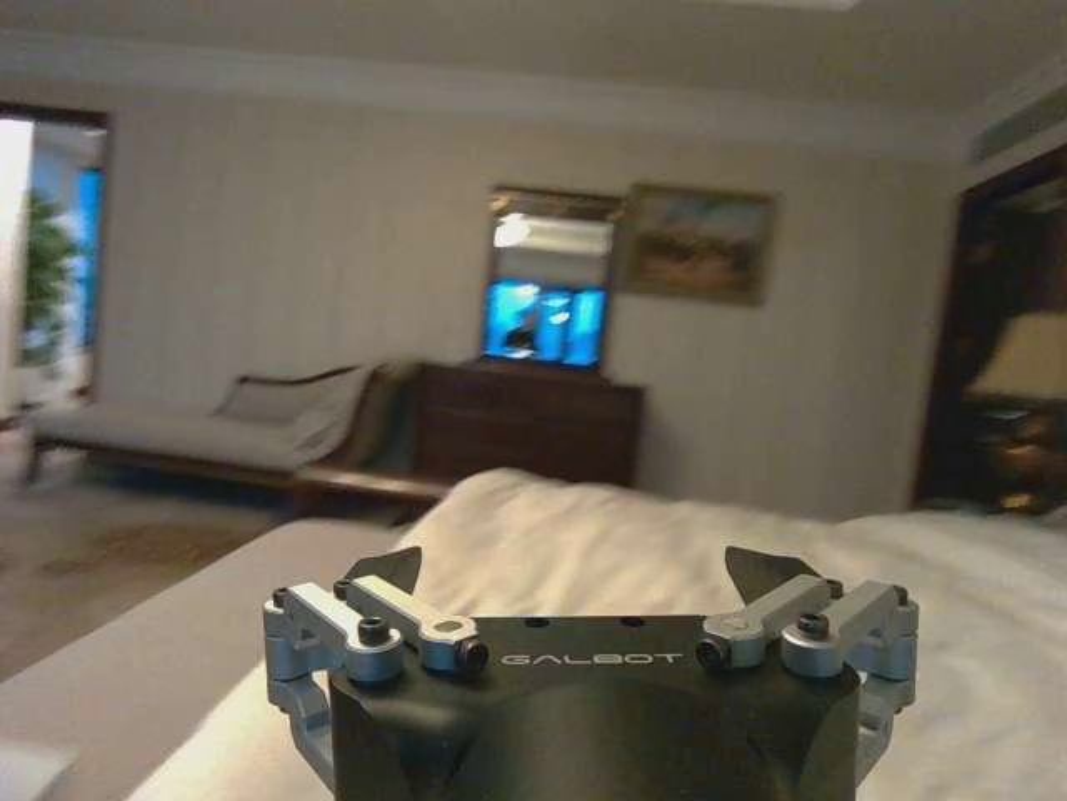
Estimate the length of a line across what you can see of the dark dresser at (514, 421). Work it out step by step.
Actual span: about 112.2 cm
Edges: (418, 418), (641, 427)
Span in the image = sqrt((641 - 418)^2 + (427 - 418)^2) = 223 px
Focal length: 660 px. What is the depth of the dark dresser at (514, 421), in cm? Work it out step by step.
Distance = focal length * actual span / span in the image = 660 * 112.2 / 223 = 332.1 cm
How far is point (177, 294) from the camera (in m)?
3.886
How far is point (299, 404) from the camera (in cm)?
375.6
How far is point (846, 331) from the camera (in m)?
3.657
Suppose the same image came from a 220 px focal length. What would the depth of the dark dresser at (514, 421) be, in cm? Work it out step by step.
Distance = focal length * actual span / span in the image = 220 * 112.2 / 223 = 110.7 cm
